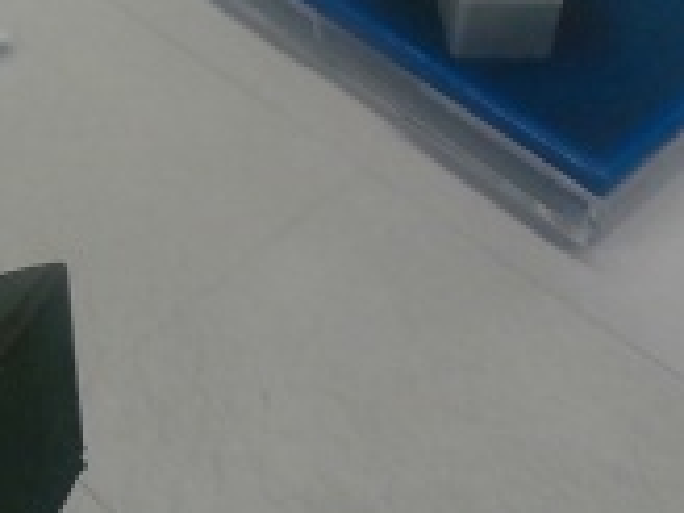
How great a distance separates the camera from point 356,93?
22.3 centimetres

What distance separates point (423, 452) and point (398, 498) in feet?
0.034

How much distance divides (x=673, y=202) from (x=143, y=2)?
145 millimetres

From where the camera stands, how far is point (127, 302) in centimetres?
18.1

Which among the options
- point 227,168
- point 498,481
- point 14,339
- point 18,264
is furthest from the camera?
point 227,168

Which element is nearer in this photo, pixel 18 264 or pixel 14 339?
pixel 14 339

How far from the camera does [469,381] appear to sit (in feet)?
0.568

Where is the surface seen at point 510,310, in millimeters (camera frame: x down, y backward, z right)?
(11, -184, 34)

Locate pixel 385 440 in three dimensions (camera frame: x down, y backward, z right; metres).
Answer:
(0.033, -0.165, 0.008)

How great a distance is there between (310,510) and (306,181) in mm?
78

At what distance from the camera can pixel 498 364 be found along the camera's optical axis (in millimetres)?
176

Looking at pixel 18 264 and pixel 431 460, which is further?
pixel 18 264

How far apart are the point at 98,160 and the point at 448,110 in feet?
0.263

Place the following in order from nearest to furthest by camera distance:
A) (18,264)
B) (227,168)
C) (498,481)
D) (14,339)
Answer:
(14,339) → (498,481) → (18,264) → (227,168)

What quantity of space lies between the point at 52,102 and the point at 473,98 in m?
0.100

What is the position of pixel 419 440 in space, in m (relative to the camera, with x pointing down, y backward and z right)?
(0.033, -0.165, 0.014)

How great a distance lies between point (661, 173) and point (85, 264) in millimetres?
128

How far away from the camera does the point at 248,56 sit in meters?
0.231

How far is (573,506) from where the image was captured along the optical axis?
158mm

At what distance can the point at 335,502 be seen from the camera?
15.6cm

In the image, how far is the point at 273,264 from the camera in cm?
18.9

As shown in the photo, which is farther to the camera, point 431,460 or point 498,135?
point 498,135

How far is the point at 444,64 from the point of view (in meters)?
0.208
